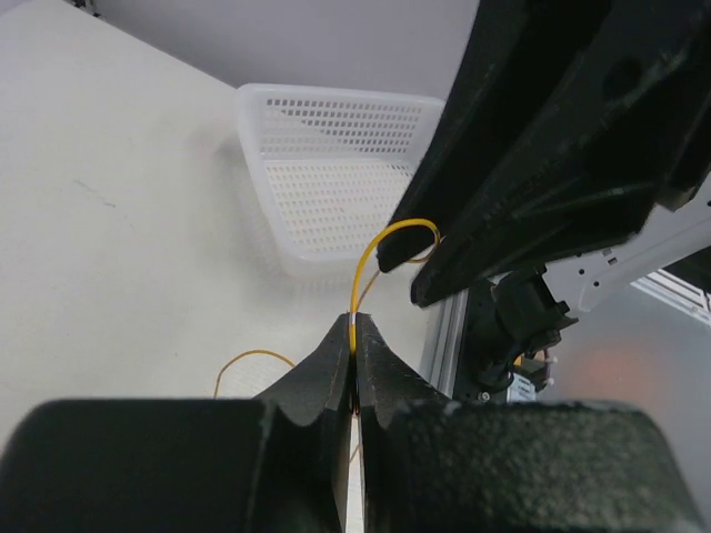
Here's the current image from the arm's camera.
Estimate the camera's range to pixel (609,185). Reply in plain English.
The estimated depth of pixel (609,185) from the camera is 11.2cm.
What's the camera's distance to pixel (239,33)? Reply in plain English.
The distance from the camera to pixel (239,33) is 70.3cm.
What's the distance to pixel (374,170) from the camera position? Reply in plain English.
Pixel (374,170) sits 69.3cm from the camera.
Which one is farther, camera-wise: pixel (411,143) or pixel (593,232)? Reply in plain English.
Of pixel (411,143) and pixel (593,232), the more remote from the camera is pixel (411,143).
Give me the depth of pixel (354,49). Reply in plain English.
From where the picture was taken, pixel (354,49) is about 66.4cm away.
